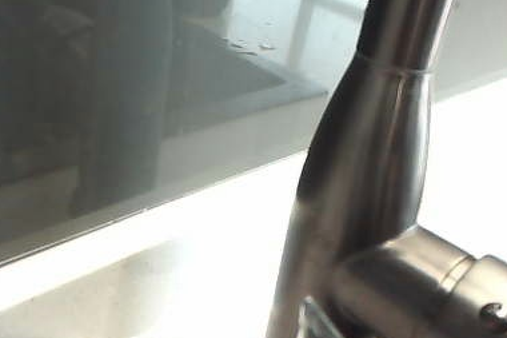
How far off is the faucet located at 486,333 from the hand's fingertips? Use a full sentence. From the end effector fingertips to the faucet located at 486,333 it is 11.2 centimeters.
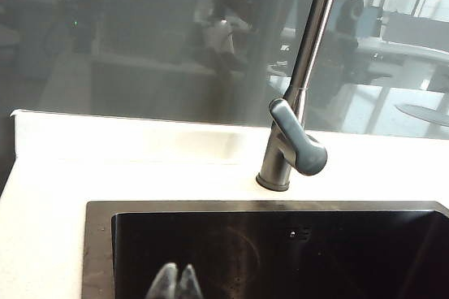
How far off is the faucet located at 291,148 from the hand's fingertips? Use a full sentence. From the end effector fingertips to the faucet located at 291,148 it is 35.1 centimeters.
